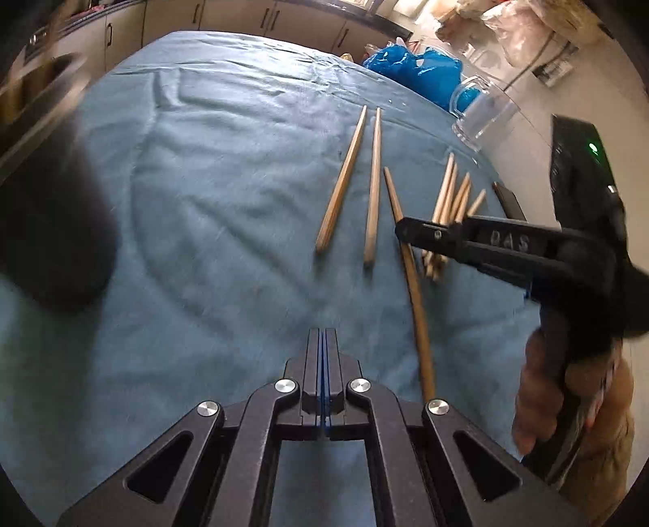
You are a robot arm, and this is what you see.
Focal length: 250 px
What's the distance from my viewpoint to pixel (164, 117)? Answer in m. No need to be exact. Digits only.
0.15

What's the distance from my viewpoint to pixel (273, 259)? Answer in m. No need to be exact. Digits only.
0.14

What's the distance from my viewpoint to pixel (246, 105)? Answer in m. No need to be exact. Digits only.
0.19

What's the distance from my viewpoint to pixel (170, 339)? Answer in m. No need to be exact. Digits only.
0.10

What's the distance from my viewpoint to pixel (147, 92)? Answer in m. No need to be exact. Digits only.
0.15

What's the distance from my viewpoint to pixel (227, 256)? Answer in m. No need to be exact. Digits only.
0.13

